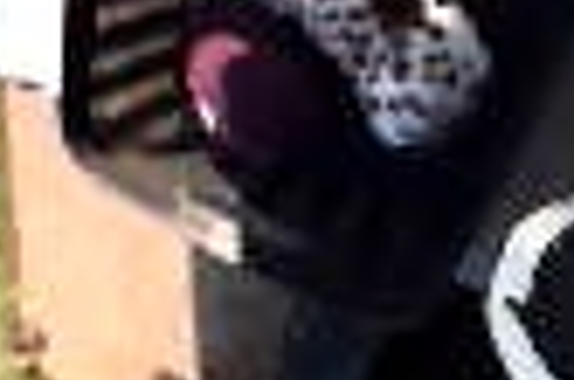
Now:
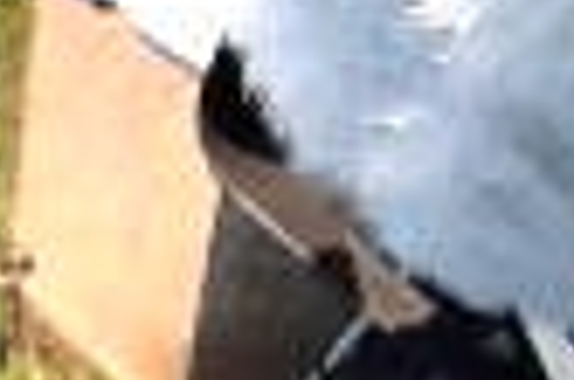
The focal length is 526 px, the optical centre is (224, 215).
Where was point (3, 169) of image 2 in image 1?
[4, 257]
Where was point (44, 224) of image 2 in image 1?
[50, 300]
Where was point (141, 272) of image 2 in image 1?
[141, 326]
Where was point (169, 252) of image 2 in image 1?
[160, 301]
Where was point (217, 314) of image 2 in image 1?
[213, 348]
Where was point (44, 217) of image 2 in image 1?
[48, 294]
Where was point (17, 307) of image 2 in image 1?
out of view
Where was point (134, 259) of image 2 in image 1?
[132, 314]
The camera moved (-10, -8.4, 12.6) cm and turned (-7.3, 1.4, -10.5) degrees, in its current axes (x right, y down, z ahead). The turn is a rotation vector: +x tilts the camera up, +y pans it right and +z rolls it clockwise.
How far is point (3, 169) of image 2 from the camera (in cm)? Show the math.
Match in image 1: (4, 257)
Lens distortion: too large to triangulate
Depth ≈ 170.9 cm
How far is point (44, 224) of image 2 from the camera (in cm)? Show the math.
Match in image 1: (50, 300)
Lens distortion: too large to triangulate
Depth ≈ 172.7 cm
